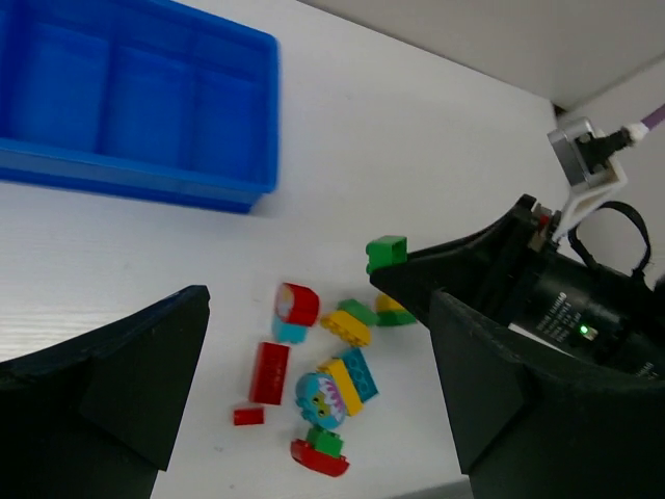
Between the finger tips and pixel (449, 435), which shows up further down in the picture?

pixel (449, 435)

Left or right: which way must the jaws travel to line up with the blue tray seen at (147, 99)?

left

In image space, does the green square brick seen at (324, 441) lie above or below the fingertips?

below

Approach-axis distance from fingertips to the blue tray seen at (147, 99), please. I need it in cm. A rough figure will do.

35

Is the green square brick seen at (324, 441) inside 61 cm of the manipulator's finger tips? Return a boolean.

true

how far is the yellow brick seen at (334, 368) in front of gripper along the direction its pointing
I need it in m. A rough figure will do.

0.11

